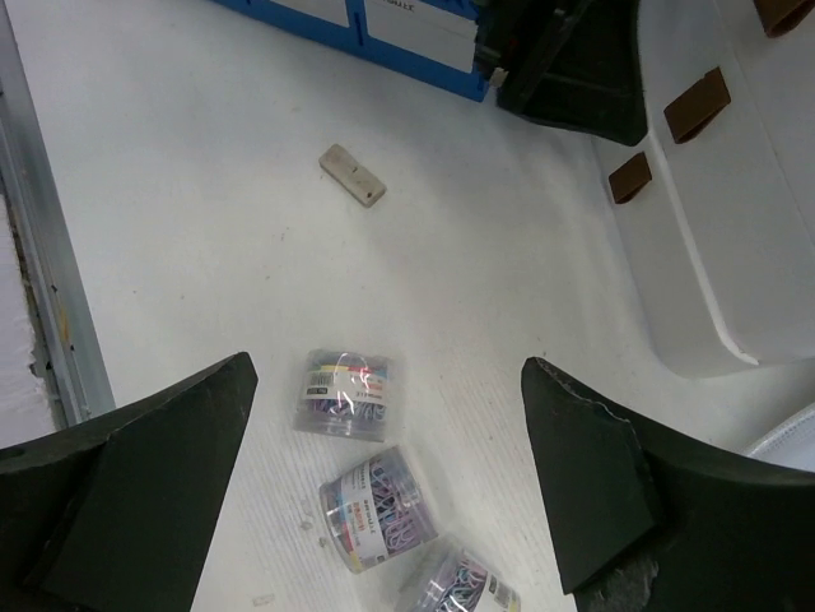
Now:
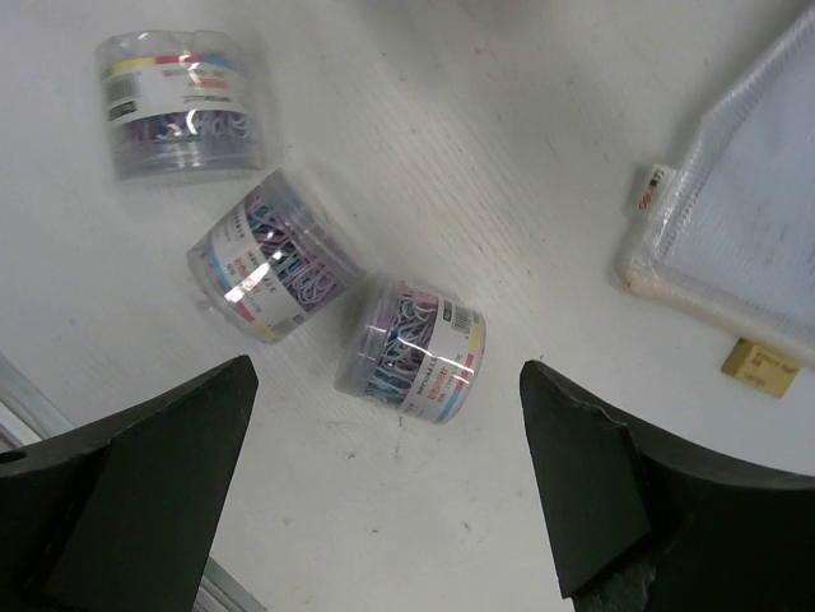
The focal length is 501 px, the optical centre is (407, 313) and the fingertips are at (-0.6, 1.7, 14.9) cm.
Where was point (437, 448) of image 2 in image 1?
out of view
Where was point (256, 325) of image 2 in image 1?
[351, 555]
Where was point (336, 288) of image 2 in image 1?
[414, 542]
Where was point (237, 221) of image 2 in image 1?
[362, 475]
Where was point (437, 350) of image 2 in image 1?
out of view
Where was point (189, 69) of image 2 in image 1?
[364, 377]
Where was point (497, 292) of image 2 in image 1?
[533, 579]
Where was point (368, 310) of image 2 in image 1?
[429, 568]
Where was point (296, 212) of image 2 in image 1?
[403, 478]
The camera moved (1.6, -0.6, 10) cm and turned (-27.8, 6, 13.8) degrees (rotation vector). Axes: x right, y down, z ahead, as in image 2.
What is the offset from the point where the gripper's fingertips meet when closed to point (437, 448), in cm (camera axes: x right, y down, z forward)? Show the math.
In image 1: out of view, so can't triangulate
Depth by eye ≈ 28.4 cm
Right of the camera = (x - centre x) × depth / focal length = (437 - 407) × 28.4 / 501 = 1.7 cm
Down from the camera = (y - centre y) × depth / focal length = (448 - 313) × 28.4 / 501 = 7.7 cm
Offset = (right, down, depth) - fingertips = (1.7, 7.7, 28.4) - (-0.6, 1.7, 14.9) = (2.3, 6.0, 13.5) cm
Is that point where the fingertips would close? no
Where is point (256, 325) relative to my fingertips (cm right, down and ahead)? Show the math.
In image 1: (351, 555)
Lens distortion: small
With the camera's turn undone = (351, 555) rotated by (27.8, -6, -13.8) degrees = (332, 310)
Disparity in x = 332 - 256 = 76 px
Pixels from centre = 332 - 407 = -75 px
Depth = (focal length × move right - pixels from centre × move ahead) / disparity = (501 × 1.6 - (-75) × 10) / 76 = (801.6 - (-750)) / 76 = 1551.6 / 76 = 20.4 cm
Right of the camera = (x - centre x) × depth / focal length = (256 - 407) × 20.4 / 501 = -6.1 cm
Down from the camera = (y - centre y) × depth / focal length = (325 - 313) × 20.4 / 501 = 0.5 cm
Offset = (right, down, depth) - fingertips = (-6.1, 0.5, 20.4) - (-0.6, 1.7, 14.9) = (-5.5, -1.2, 5.5) cm
Is that point where the fingertips would close? no
